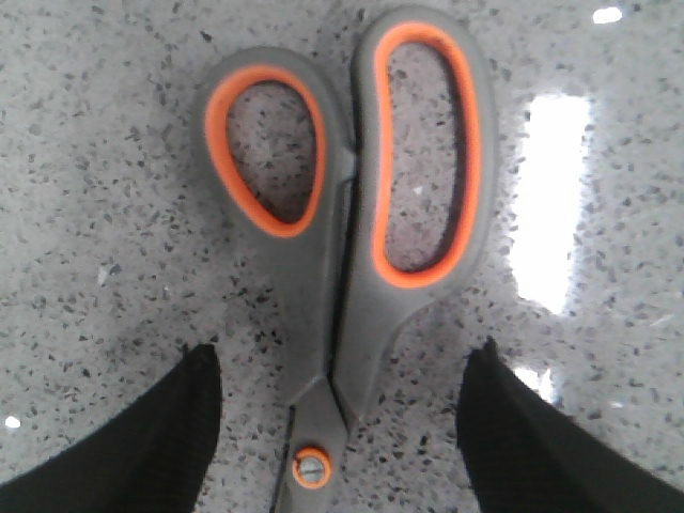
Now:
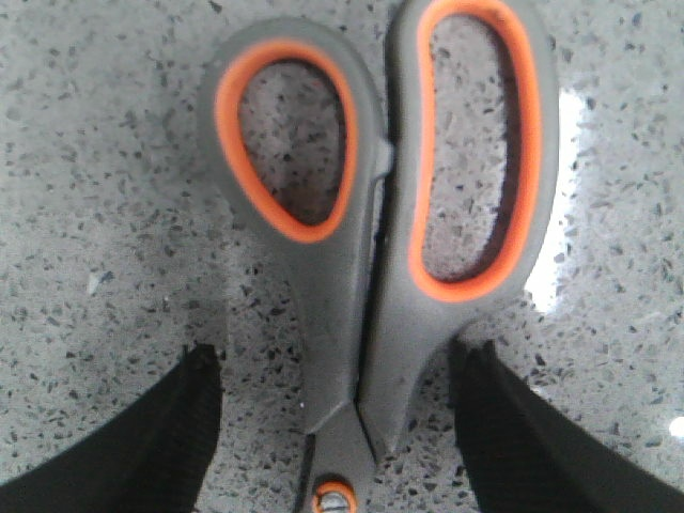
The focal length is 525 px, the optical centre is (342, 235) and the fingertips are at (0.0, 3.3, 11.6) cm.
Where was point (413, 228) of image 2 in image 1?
[375, 224]
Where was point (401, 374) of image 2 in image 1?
[367, 352]
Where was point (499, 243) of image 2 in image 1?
[451, 237]
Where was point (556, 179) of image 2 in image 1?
[496, 180]
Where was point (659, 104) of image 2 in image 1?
[589, 115]
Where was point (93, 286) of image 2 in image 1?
[103, 278]
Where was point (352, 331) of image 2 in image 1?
[324, 315]
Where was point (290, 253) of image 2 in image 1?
[271, 248]
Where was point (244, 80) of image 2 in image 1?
[230, 99]
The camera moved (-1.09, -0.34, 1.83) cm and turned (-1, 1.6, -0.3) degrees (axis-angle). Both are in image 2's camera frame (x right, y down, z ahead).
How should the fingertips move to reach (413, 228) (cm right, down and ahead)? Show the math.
In image 1: (375, 224)
Lens distortion: small
With the camera's turn undone = (375, 224) rotated by (1, -1.6, 0.3) degrees = (360, 215)
Disparity in x = 360 - 413 = -53 px
Pixels from centre = 360 - 342 = 18 px
Depth = (focal length * move right - pixels from centre * move ahead) / disparity = (525 * (-1.09) - 18 * 1.83) / (-53) = (-572.25 - 32.94) / (-53) = -605.19 / (-53) = 11.4 cm
Right of the camera = (x - centre x) * depth / focal length = (413 - 342) * 11.4 / 525 = 1.5 cm
Down from the camera = (y - centre y) * depth / focal length = (228 - 235) * 11.4 / 525 = -0.2 cm
From the fingertips = (right, down, depth) - fingertips = (1.5, -0.2, 11.4) - (0.0, 3.3, 11.6) = (1.5, -3.5, -0.2) cm
Would the fingertips close on that exact spot? no
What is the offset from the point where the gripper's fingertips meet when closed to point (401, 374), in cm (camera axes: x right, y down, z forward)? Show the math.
In image 1: (367, 352)
Lens distortion: small
With the camera's turn undone = (367, 352) rotated by (1, -1.6, 0.3) degrees = (352, 342)
Disparity in x = 352 - 401 = -49 px
Pixels from centre = 352 - 342 = 10 px
Depth = (focal length * move right - pixels from centre * move ahead) / disparity = (525 * (-1.09) - 10 * 1.83) / (-49) = (-572.25 - 18.3) / (-49) = -590.55 / (-49) = 12.1 cm
Right of the camera = (x - centre x) * depth / focal length = (401 - 342) * 12.1 / 525 = 1.4 cm
Down from the camera = (y - centre y) * depth / focal length = (374 - 235) * 12.1 / 525 = 3.2 cm
From the fingertips = (right, down, depth) - fingertips = (1.4, 3.2, 12.1) - (0.0, 3.3, 11.6) = (1.4, -0.1, 0.5) cm
Would the fingertips close on that exact spot? yes
